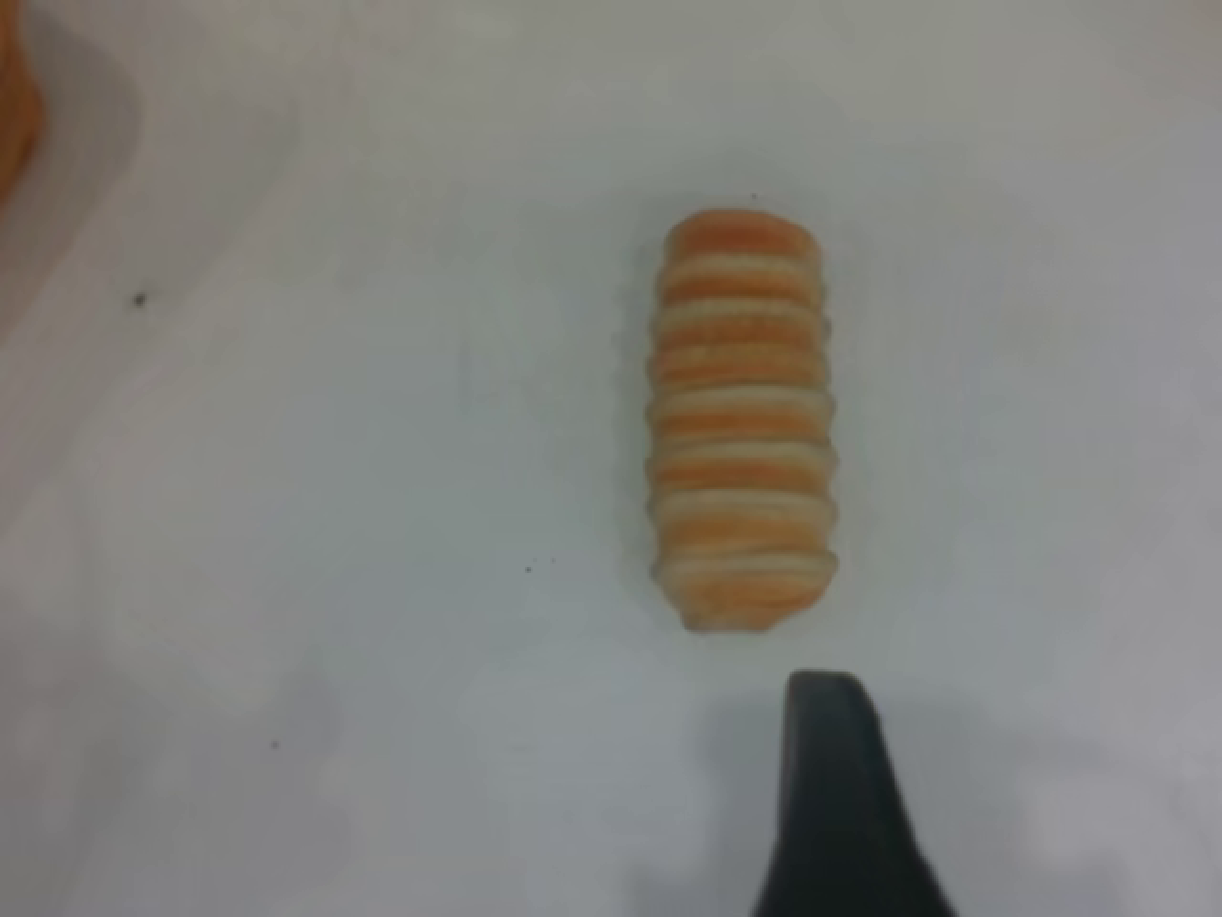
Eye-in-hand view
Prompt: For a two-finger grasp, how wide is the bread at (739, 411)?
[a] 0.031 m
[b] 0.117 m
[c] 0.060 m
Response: c

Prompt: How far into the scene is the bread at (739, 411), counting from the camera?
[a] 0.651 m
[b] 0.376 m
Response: b

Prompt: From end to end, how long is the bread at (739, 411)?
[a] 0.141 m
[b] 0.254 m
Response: a

